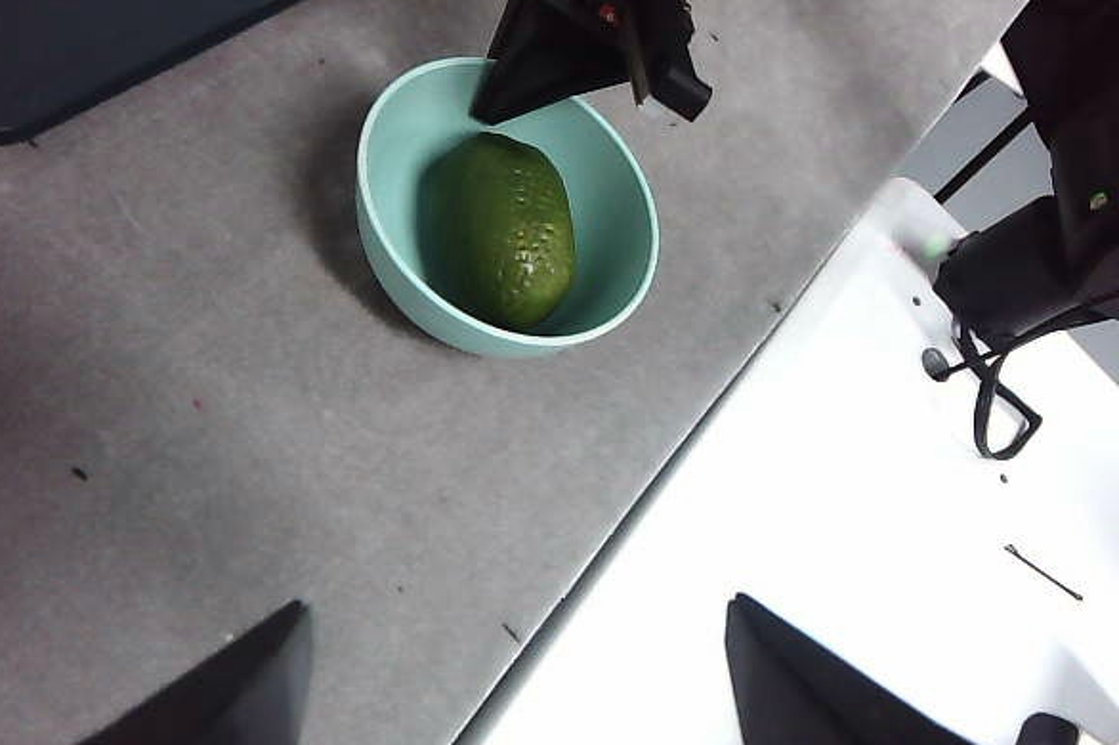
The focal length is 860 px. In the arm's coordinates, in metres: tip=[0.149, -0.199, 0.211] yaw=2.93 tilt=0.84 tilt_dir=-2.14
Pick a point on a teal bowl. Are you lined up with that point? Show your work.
Teal bowl: at (417, 121)
Spot straight below the gripper: (315, 723)
Gap right in the image ≈ 0.012 m
Gap up in the image ≈ 0.217 m
Image right, in the arm's axes = (cos(yaw), sin(yaw)) = (cos(2.93), sin(2.93)) = (-0.978, 0.210)
Image up, in the arm's axes = (-sin(yaw), cos(yaw)) = (-0.210, -0.978)
Move = gap right × image right + gap up × image up = 0.012 × (-0.978, 0.210) + 0.217 × (-0.210, -0.978) = (-0.057, -0.210) m
New position = tip + move = (0.149, -0.199) + (-0.057, -0.210) = (0.092, -0.409) m
Distance to move = √((-0.057)² + (-0.210)²) = 0.218 m
Lined up (within 0.02 m)? 0.218 ≥ 0.02, so no
